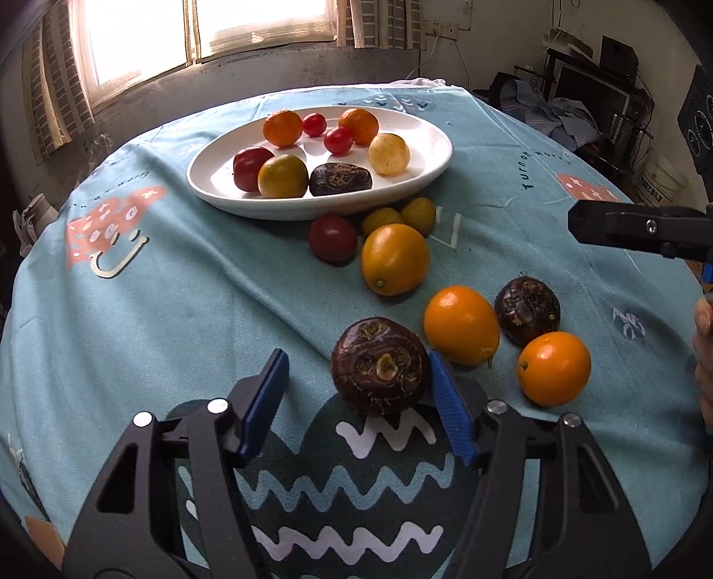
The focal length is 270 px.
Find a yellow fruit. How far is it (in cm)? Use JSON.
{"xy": [419, 214], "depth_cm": 17.7}
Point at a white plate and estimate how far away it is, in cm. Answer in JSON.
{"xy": [432, 149], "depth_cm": 24.3}
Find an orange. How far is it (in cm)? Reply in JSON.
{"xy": [555, 362], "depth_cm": 9.5}
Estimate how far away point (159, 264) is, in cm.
16.7
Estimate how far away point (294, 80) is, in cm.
83.4
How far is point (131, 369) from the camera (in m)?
0.115
